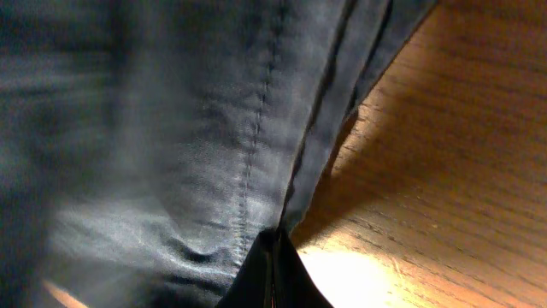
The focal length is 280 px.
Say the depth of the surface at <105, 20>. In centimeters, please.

Around 8.2 cm.

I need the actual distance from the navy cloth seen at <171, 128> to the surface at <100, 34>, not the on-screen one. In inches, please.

Around 1.4 in.

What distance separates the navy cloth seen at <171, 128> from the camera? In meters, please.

Around 0.094 m.

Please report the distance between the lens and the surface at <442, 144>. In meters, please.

Around 0.061 m.

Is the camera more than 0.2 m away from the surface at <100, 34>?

Nope.

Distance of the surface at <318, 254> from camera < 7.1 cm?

Nope.

